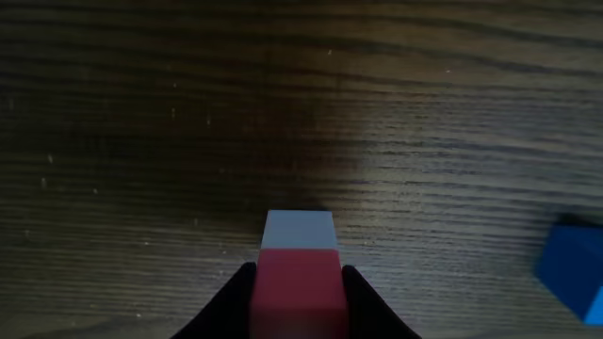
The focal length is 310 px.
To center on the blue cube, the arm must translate right.
